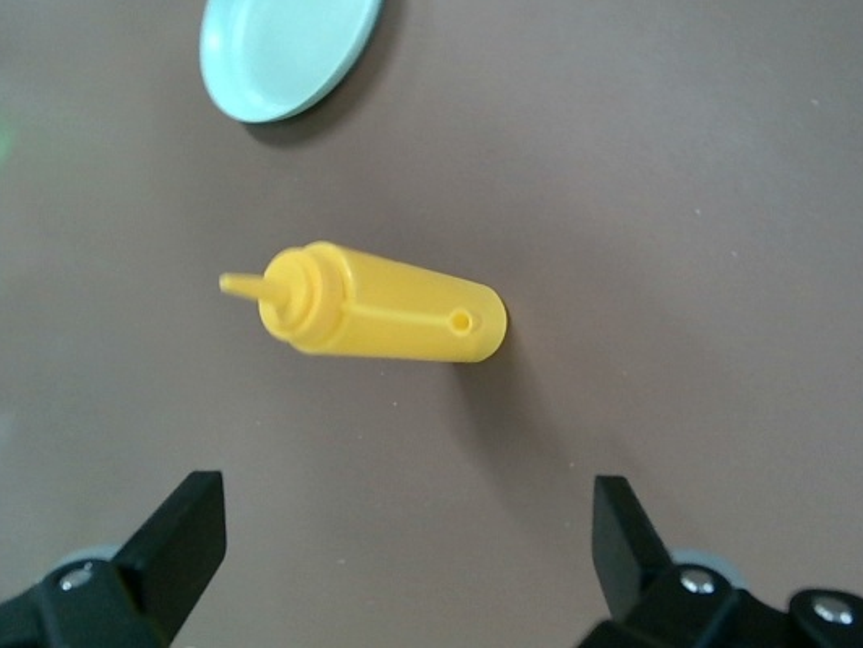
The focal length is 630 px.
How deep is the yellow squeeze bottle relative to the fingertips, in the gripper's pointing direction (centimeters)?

9.2 centimetres

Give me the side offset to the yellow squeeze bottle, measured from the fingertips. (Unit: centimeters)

Left: 3.8 centimetres

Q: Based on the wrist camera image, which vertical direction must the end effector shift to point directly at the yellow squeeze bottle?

Up

